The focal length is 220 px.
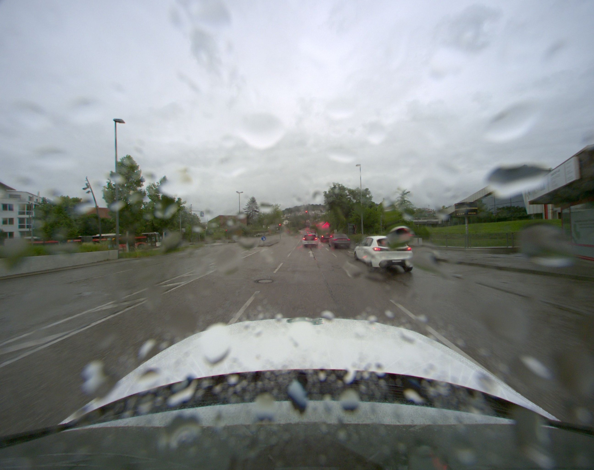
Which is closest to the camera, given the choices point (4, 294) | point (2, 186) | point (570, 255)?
point (4, 294)

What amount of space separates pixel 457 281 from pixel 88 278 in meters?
13.3

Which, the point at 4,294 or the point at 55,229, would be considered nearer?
the point at 4,294

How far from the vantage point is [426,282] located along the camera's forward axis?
6.90 meters

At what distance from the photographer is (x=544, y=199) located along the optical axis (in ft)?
39.7

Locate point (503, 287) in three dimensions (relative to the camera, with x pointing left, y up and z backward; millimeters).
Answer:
(-5437, -1424, -5981)

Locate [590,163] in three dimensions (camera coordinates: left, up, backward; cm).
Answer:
(-929, 223, -714)

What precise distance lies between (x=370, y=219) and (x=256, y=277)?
2419 cm

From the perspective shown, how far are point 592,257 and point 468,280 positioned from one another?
7559mm

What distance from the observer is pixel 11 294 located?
20.4ft

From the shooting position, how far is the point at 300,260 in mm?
12809

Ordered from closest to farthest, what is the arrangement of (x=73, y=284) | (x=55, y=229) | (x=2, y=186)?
(x=73, y=284) → (x=55, y=229) → (x=2, y=186)

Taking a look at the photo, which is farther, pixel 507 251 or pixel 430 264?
pixel 507 251

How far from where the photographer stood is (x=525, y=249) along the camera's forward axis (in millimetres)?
15442

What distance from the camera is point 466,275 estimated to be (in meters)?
7.75

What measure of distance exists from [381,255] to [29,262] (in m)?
15.0

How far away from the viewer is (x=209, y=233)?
6732 centimetres

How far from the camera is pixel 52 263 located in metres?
10.7

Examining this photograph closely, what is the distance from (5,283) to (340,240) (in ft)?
65.9

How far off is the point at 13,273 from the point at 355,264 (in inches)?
575

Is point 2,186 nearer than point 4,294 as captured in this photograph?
No

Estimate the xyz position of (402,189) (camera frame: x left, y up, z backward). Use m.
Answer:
(-20.33, 8.73, -44.35)

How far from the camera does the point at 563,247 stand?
1221cm
